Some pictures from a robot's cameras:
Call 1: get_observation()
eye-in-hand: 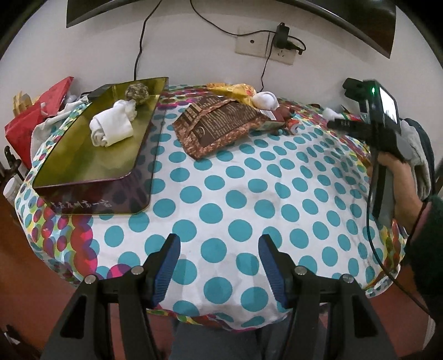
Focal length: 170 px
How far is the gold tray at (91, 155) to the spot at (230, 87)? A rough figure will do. 11 in.
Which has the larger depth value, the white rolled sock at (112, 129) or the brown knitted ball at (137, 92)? The brown knitted ball.
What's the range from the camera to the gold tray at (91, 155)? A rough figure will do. 8 in.
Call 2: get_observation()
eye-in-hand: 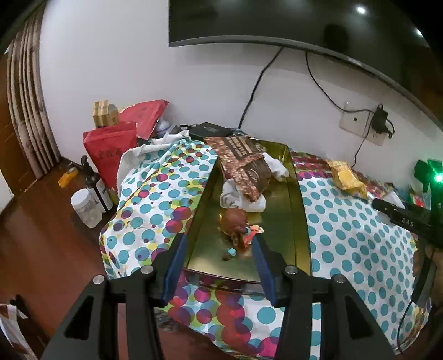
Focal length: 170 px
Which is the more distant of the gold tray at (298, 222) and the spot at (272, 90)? The spot at (272, 90).
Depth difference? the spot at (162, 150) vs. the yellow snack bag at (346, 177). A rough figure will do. 6 in.
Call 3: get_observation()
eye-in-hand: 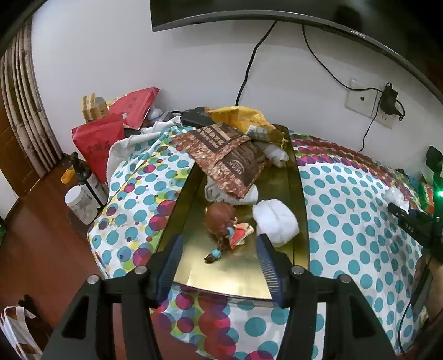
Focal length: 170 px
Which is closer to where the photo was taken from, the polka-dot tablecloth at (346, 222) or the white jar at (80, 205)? The polka-dot tablecloth.
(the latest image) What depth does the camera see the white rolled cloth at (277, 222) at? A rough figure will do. 7 in.
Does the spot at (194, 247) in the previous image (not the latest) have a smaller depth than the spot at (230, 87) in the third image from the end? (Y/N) Y.
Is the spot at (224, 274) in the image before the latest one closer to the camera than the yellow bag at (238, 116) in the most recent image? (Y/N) Y.
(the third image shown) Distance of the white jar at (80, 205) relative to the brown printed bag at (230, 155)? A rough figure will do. 18 in.
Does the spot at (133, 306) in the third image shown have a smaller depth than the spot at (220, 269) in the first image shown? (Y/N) Y.
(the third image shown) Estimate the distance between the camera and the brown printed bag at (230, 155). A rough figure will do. 8 in.
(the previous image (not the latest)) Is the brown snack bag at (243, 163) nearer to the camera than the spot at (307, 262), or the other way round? The spot at (307, 262).
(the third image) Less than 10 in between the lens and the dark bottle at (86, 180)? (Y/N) N.
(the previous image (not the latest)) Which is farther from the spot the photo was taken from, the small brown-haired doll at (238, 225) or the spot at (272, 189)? The spot at (272, 189).
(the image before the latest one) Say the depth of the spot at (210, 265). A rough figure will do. 9 in.
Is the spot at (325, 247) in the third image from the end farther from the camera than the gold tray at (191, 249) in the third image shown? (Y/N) N.
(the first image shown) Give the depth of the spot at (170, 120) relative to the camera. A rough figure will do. 11 in.
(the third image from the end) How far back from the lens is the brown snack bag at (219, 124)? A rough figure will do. 9 in.
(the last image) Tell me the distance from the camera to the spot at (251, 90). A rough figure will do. 16 in.
